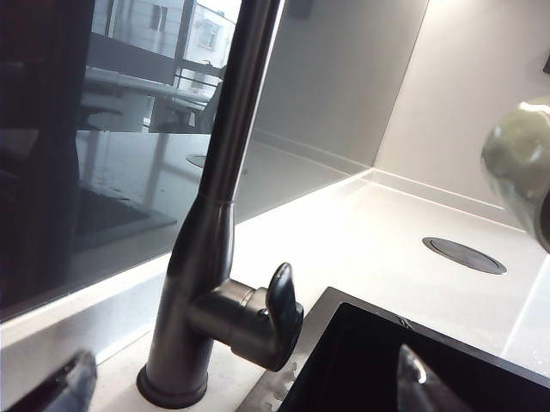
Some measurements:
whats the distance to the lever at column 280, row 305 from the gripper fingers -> My estimate: 8.4 cm.
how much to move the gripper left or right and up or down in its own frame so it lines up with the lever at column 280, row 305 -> Shift 0.8 cm right and 4.7 cm down.
